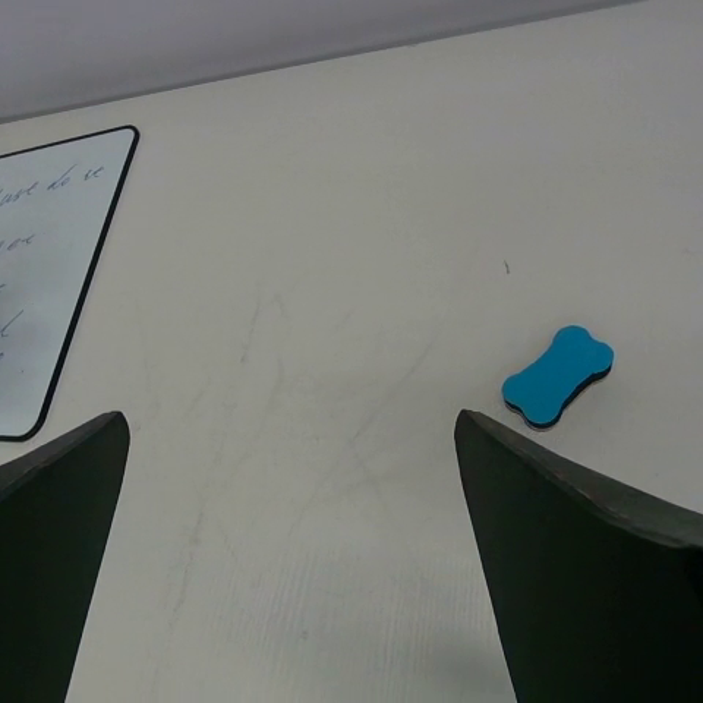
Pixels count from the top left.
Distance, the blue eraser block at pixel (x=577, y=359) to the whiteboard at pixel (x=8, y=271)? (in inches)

25 in

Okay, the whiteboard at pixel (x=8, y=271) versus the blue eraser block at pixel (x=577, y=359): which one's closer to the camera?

the blue eraser block

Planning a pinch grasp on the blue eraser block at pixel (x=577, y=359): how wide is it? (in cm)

3 cm

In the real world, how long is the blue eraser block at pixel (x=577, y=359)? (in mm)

72 mm

